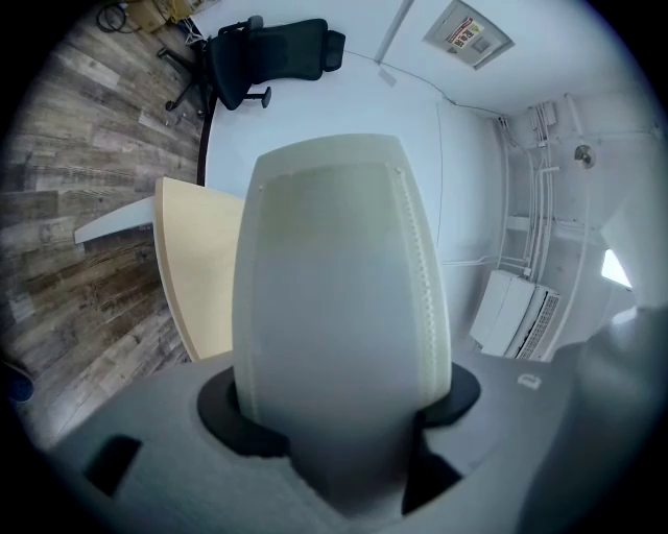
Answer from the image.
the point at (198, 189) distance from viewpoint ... 259 mm
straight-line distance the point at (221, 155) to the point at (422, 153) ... 1732 mm
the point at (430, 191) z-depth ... 1272 mm
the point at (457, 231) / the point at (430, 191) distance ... 520 mm
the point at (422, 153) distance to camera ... 1177 mm
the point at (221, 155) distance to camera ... 952 mm
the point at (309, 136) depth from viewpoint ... 1042 mm
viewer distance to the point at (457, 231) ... 1393 mm
